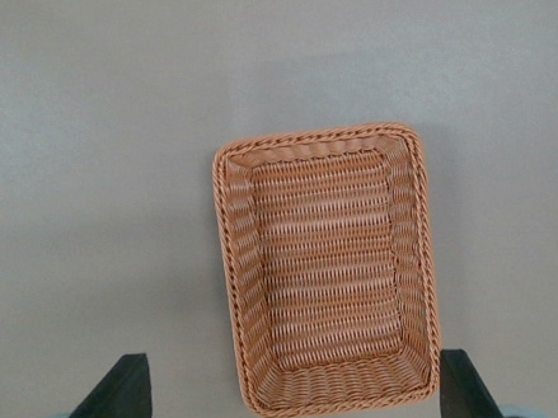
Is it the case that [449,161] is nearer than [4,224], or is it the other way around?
[449,161]

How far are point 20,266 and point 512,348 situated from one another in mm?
653

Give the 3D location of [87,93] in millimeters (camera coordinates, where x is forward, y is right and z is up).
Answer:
(632, -239, 146)

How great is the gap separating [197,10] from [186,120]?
0.14m

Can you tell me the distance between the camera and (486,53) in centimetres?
58.1

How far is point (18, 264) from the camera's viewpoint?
0.67 metres

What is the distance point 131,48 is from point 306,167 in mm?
262

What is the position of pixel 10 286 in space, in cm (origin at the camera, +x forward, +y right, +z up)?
(67.9, -34.6, -9.9)

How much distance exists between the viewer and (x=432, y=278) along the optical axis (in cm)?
57.3

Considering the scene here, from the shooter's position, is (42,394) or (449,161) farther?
(42,394)

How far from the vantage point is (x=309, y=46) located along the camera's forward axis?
599 mm

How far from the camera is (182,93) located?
62.2 cm

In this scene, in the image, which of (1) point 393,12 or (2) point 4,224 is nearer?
(1) point 393,12

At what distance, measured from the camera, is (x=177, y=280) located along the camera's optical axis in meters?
0.66

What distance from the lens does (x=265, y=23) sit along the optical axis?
23.61 inches

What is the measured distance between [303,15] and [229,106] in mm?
144

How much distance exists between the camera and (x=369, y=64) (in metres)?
0.60

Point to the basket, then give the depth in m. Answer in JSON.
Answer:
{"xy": [328, 266], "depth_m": 0.638}
